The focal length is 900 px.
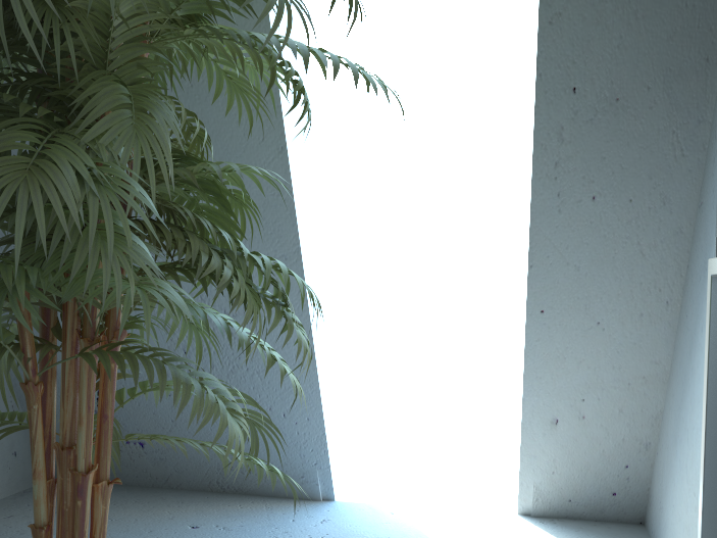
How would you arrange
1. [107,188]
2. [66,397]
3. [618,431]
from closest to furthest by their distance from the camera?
1. [107,188]
2. [66,397]
3. [618,431]

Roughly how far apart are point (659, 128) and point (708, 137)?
12cm

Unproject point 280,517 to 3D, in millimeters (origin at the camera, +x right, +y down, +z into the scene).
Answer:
(-262, 840, 3060)

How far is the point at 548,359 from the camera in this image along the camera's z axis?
2.76m

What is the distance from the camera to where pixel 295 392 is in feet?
5.24

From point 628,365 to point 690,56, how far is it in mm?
986

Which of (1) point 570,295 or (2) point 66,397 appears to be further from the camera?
(1) point 570,295

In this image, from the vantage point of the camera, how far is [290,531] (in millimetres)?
2885

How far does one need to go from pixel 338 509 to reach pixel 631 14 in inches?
76.1

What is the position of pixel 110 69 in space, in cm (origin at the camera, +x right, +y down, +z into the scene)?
(-38, -31, 142)

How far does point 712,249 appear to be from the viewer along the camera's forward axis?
85.1 inches

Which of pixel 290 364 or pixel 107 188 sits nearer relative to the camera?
pixel 107 188

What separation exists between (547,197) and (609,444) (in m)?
0.96

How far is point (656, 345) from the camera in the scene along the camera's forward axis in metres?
2.66

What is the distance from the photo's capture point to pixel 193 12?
1537 mm

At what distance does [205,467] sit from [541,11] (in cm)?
204

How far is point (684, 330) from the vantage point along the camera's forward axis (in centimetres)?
248

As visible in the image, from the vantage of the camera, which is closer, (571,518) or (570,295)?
(570,295)

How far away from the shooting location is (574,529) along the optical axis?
3.02 meters

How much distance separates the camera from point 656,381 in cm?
274

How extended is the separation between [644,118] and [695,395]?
721 mm

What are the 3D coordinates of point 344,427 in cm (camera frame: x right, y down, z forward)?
(-5, 60, 343)

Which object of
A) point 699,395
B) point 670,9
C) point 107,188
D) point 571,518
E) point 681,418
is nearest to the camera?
point 107,188
